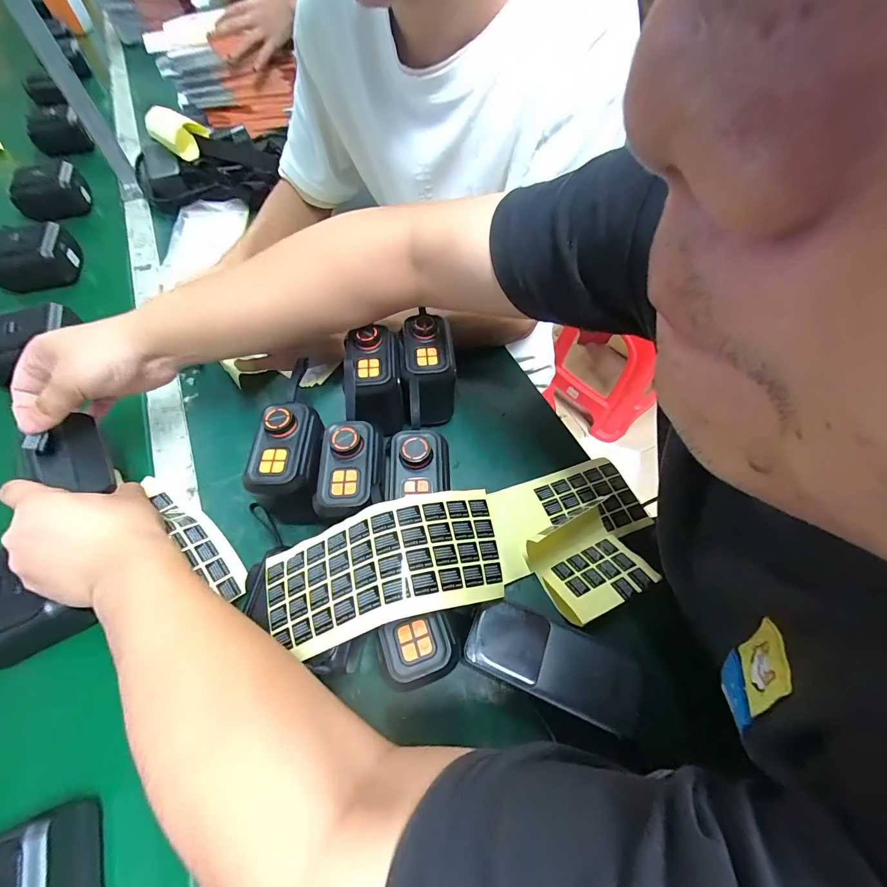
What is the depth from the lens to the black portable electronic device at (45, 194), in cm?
65.7
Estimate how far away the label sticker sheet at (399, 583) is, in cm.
28.7
